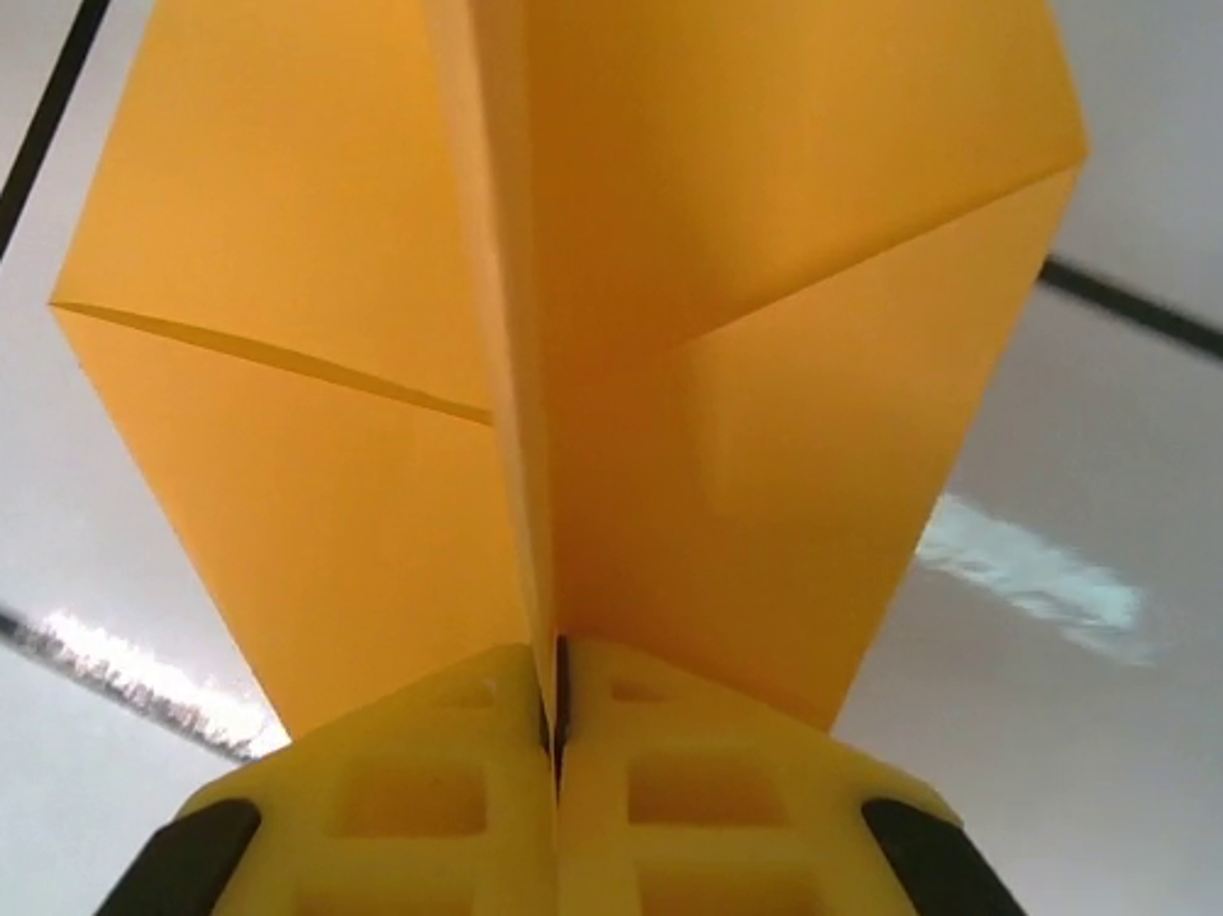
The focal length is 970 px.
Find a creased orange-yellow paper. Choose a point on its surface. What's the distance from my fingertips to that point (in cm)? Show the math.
Where the fingertips would meet: at (555, 698), depth: about 9.3 cm
Creased orange-yellow paper: at (579, 186), depth: about 9.7 cm
Forward = object depth - fingertip depth = 9.7 - 9.3 = 0.4 cm
Right of the fingertips: about 0.3 cm
Down from the fingertips: about -5.0 cm
Straight-line distance = sqrt(forward^2 + right^2 + down^2) = sqrt(0.4^2 + 0.3^2 + (-5.0)^2) = 5.0 cm
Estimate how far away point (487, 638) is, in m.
0.105
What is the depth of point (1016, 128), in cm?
10.0
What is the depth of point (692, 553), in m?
0.097
